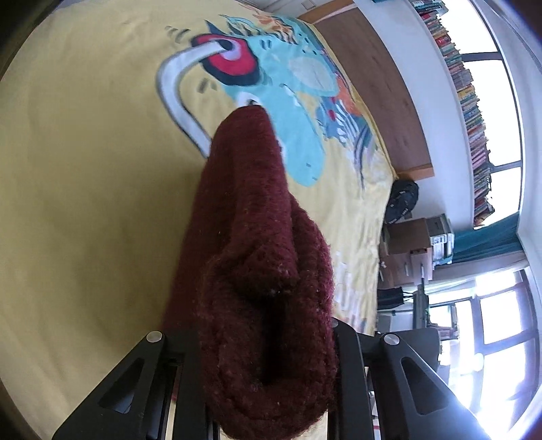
range offset the surface at (374, 117) behind the surface at (130, 250):
1.077 meters
distance camera to the surface at (127, 77):
0.189 meters
nearer to lens (the surface at (385, 346) / the surface at (437, 208)):
the surface at (385, 346)
depth to the surface at (349, 109):
1.005 meters
lens-to-surface at (370, 350) distance:
0.062 meters
